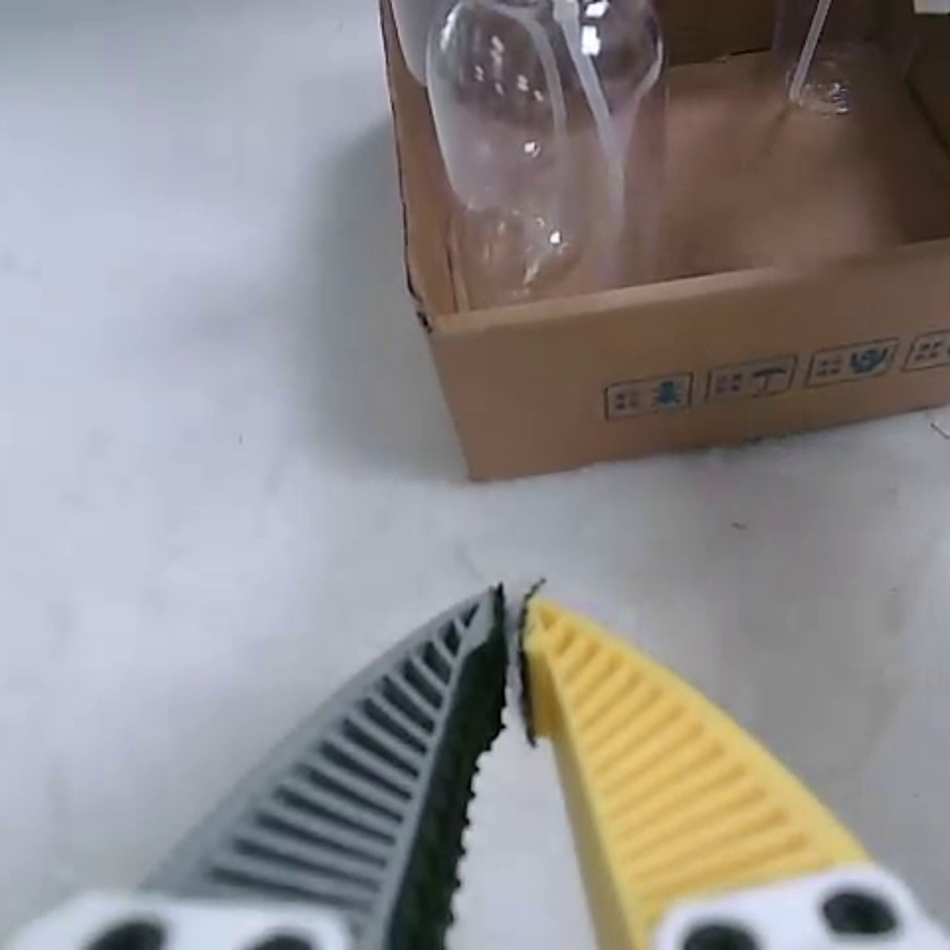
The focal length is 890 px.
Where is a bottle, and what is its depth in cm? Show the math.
Location: (838, 48)
Opposite edges: (776, 57), (913, 57)
Apparent size = 913 - 776 = 137 px
Physical size ≈ 4.3 cm
Distance from the camera = focal length × physical size / apparent size = 890 × 4.3 / 137 = 27.9 cm
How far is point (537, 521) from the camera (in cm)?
21.2
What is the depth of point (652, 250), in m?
0.262
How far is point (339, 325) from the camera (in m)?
0.252
